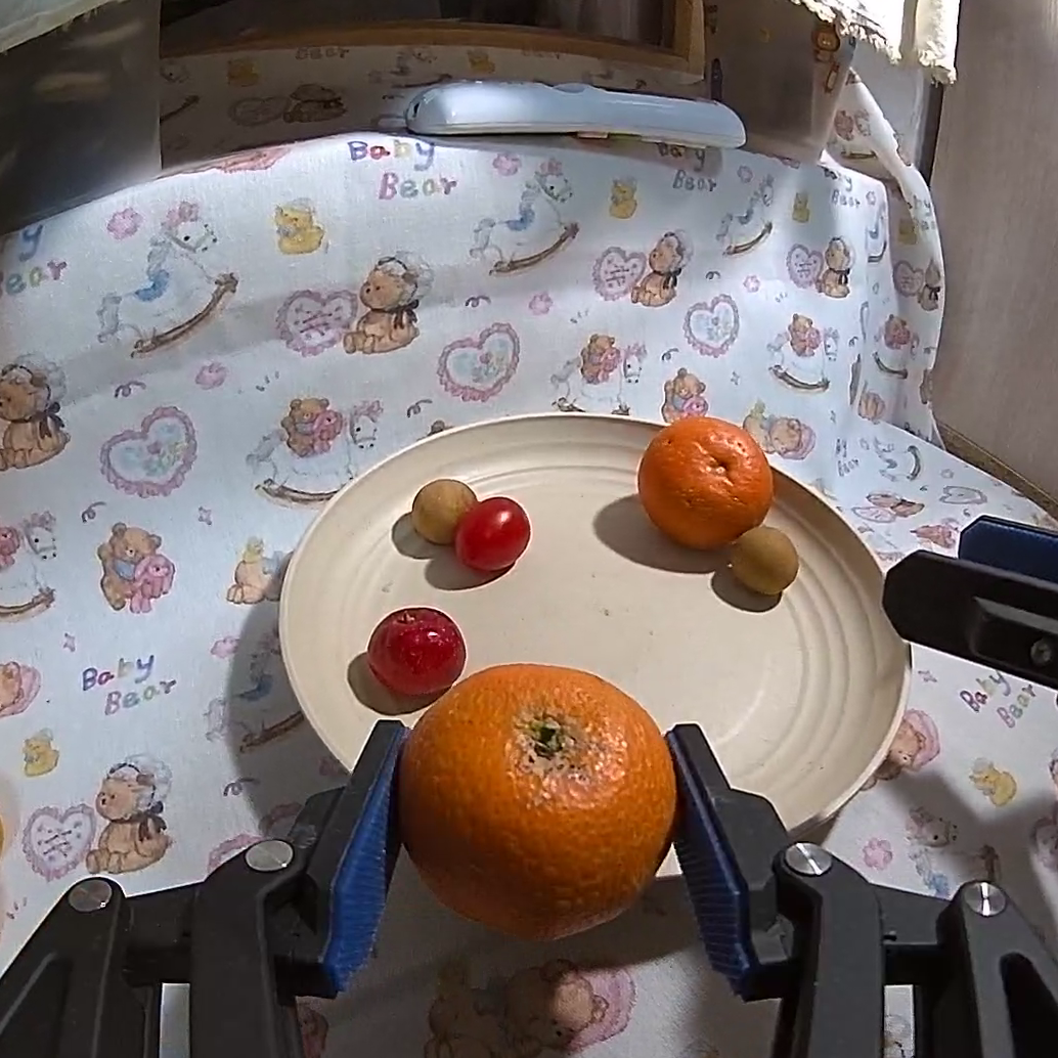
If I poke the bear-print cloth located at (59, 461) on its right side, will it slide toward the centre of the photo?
No

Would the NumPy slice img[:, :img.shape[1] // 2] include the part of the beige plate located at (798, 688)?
No

